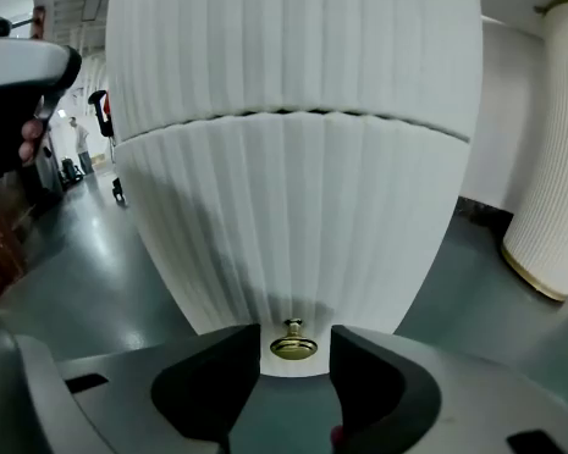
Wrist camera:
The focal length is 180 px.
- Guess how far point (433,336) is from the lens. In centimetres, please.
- 20.8 centimetres.
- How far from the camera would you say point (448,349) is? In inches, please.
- 7.2 inches.
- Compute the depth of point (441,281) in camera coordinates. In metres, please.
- 0.294 metres.
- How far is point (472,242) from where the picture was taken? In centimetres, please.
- 38.4 centimetres.
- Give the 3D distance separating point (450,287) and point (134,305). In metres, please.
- 0.587 metres.
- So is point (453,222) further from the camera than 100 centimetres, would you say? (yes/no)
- No.
